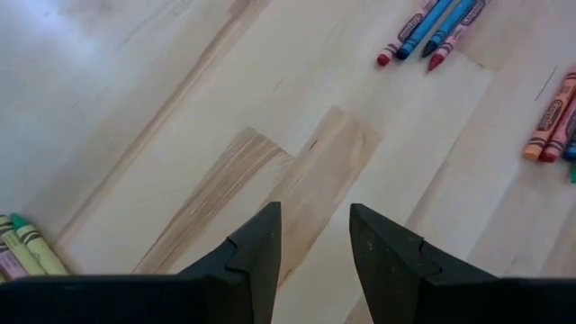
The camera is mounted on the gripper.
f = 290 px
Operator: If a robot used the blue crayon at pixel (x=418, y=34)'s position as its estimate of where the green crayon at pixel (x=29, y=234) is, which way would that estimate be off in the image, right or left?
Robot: right
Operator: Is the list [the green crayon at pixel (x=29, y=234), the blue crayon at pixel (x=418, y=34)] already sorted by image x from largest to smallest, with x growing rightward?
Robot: no
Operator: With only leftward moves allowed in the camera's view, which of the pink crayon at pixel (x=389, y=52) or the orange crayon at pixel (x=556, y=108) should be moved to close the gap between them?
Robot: the orange crayon
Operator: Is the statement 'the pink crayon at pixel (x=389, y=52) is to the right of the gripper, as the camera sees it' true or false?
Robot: true
